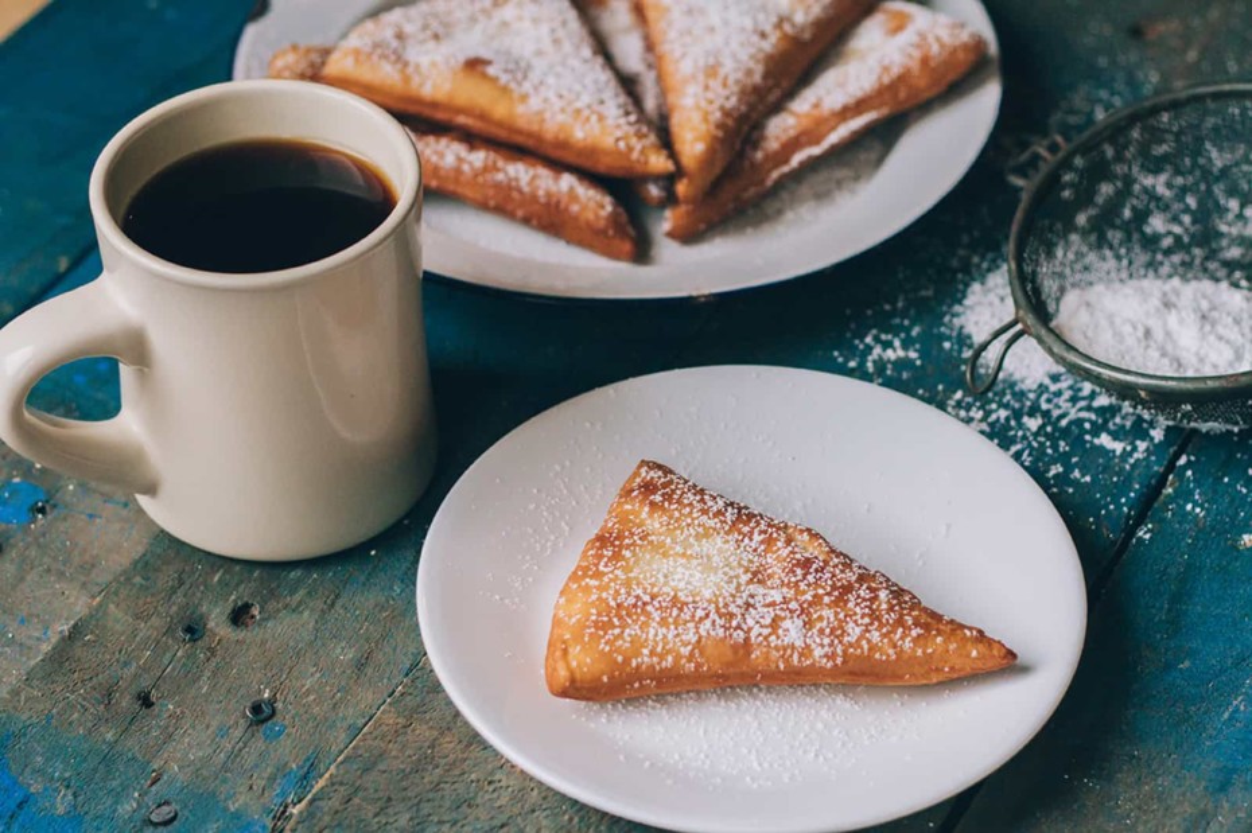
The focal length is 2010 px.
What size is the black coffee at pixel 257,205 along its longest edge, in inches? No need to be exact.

3 in.

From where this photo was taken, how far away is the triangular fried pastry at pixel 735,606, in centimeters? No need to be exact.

50 cm.

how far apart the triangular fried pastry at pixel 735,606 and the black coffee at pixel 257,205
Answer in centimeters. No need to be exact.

16 cm.

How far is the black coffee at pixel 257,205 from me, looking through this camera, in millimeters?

532 mm.

